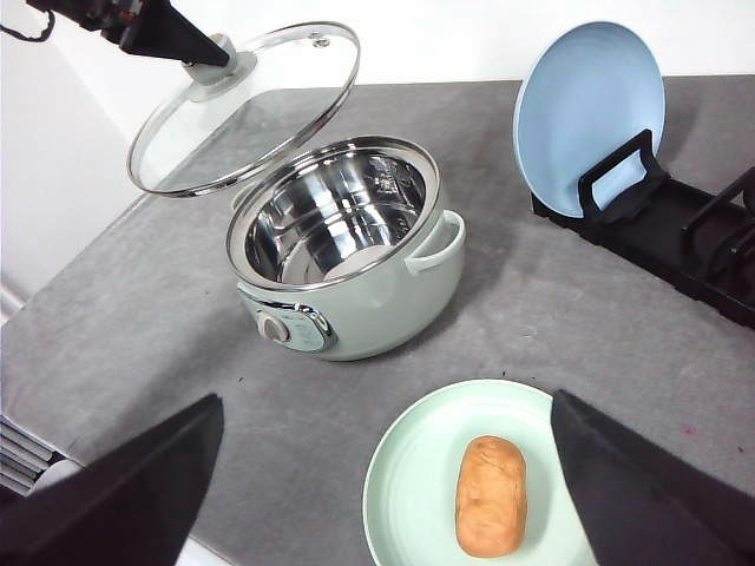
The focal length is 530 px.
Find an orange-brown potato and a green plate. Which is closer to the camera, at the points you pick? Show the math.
Orange-brown potato: pixel (491, 495), depth ≈ 40.1 cm
Green plate: pixel (413, 472), depth ≈ 47.1 cm
Compare the depths: 40.1 < 47.1
Closer: orange-brown potato
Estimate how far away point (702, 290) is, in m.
0.498
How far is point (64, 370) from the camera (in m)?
0.721
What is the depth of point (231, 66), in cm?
55.9
